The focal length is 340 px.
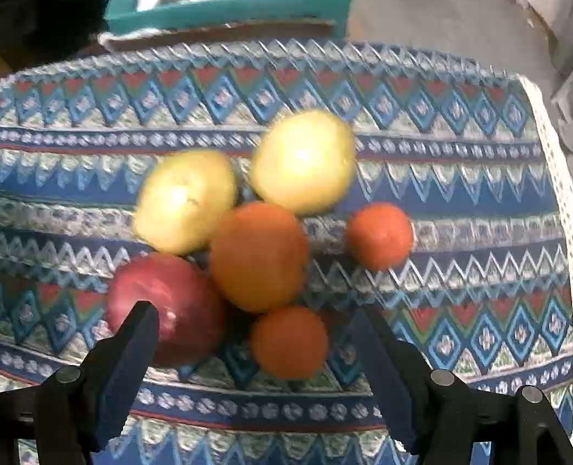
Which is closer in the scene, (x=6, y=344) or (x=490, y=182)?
(x=6, y=344)

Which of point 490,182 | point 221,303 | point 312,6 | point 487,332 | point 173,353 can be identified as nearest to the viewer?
point 173,353

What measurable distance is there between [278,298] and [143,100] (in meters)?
0.220

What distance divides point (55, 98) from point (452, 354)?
42.5 cm

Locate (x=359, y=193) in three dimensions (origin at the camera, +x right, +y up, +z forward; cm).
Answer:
(5.8, 3.0, 26.1)

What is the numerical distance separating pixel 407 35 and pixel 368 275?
3.052 feet

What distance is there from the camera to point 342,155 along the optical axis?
0.687 ft

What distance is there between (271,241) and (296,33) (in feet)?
1.235

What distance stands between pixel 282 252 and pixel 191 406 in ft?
0.393

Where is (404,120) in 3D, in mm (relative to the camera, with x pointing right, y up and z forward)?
(108, 99, 278)

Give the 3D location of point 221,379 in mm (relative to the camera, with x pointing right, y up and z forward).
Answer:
(-42, -98, 207)

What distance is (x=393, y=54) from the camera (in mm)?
283

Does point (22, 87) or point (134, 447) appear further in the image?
point (22, 87)

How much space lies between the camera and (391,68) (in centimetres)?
28.2

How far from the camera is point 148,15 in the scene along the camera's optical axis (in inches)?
13.98

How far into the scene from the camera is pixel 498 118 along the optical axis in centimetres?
27.3

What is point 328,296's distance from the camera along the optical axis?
234mm

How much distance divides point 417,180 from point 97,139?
284 millimetres

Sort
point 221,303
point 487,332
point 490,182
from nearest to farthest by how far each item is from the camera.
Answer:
point 221,303 < point 487,332 < point 490,182

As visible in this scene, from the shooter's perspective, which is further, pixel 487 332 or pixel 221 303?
pixel 487 332

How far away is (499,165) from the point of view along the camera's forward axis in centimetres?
26.1

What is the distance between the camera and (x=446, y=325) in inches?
8.76

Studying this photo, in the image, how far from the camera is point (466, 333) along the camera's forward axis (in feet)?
0.717
